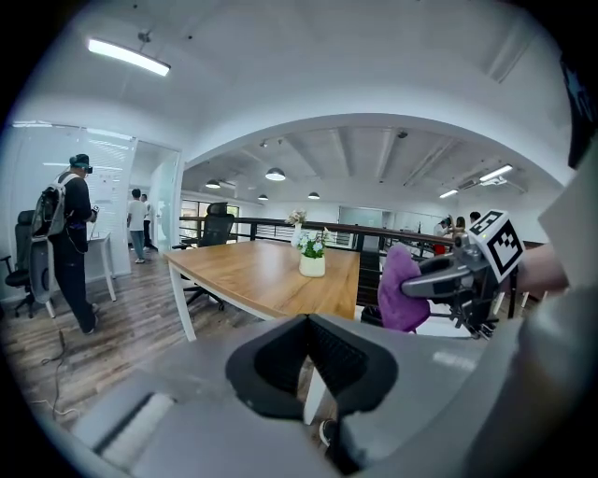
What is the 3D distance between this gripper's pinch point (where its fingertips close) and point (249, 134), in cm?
222.3

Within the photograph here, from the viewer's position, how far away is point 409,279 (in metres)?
0.19

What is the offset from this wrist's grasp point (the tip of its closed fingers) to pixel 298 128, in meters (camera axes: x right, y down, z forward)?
(-0.055, -1.398, 1.313)

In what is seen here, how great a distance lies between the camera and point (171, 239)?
231.3cm

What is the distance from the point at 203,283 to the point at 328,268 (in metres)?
0.59

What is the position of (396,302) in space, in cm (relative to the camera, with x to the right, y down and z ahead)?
(15.8, 10.5, 20.0)

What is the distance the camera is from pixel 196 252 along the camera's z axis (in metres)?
0.79

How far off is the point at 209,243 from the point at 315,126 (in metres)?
1.87

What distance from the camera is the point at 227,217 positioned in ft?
4.99

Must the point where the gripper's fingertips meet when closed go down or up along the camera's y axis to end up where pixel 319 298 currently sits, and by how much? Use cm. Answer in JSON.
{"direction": "down", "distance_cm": 13.2}

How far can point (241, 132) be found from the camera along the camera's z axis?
1623 millimetres

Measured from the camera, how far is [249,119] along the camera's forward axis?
1.56 metres

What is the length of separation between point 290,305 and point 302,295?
7.3 cm

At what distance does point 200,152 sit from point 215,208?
1.62 m

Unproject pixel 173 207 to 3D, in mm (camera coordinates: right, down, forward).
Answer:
(-2635, -672, 2245)

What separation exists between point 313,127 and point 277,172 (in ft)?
6.67

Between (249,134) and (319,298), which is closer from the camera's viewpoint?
(319,298)

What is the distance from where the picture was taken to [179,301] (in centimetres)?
67.6

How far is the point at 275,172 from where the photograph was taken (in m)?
3.22

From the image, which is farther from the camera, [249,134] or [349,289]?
[249,134]

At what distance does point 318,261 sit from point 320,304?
19.4cm

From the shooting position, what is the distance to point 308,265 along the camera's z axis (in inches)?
21.82

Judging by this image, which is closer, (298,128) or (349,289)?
(349,289)

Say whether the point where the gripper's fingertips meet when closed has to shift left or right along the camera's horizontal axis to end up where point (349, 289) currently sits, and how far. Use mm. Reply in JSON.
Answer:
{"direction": "right", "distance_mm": 171}

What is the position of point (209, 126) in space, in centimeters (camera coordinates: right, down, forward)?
(-177.2, -218.9, 196.2)
